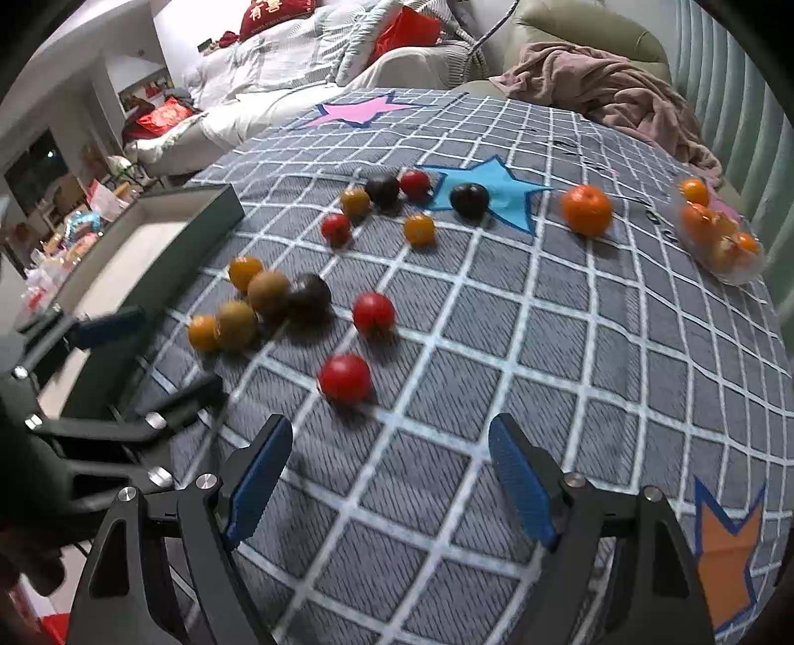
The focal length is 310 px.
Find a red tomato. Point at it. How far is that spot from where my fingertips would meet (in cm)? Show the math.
Where the fingertips would meet: at (392, 422), depth: about 12.9 cm
Red tomato: at (344, 378), depth: about 12.3 cm
Forward = object depth - fingertip depth = 12.3 - 12.9 = -0.6 cm
Right of the fingertips: about -1.9 cm
Down from the fingertips: about -2.0 cm
Distance = sqrt(forward^2 + right^2 + down^2) = sqrt((-0.6)^2 + (-1.9)^2 + (-2.0)^2) = 2.8 cm
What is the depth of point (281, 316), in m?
0.166
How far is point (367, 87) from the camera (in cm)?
71.6
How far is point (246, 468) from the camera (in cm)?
7.7
